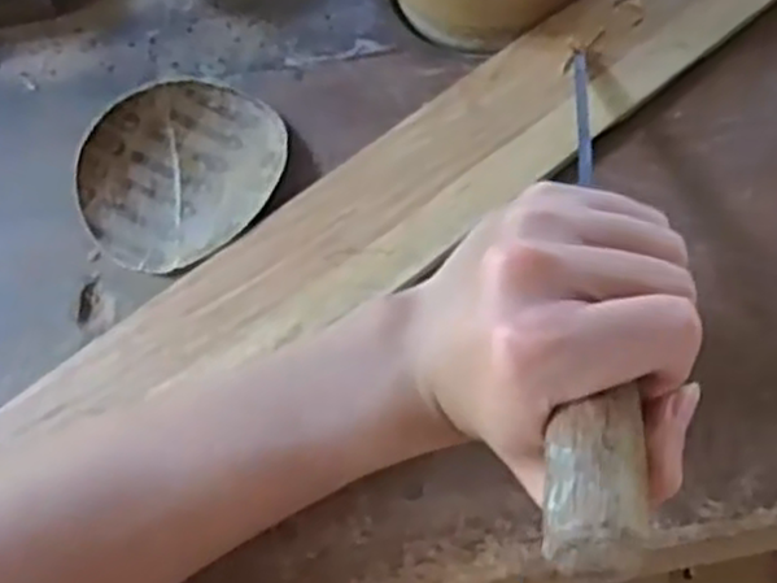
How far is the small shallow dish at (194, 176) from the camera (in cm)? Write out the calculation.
Opposite edges: (75, 167), (286, 167)
Real size: about 9.2 cm
Size in pixels = 286 - 75 = 211 px
Focal length: about 910 px
Depth = focal length * real size / size in pixels = 910 * 9.2 / 211 = 39.7 cm
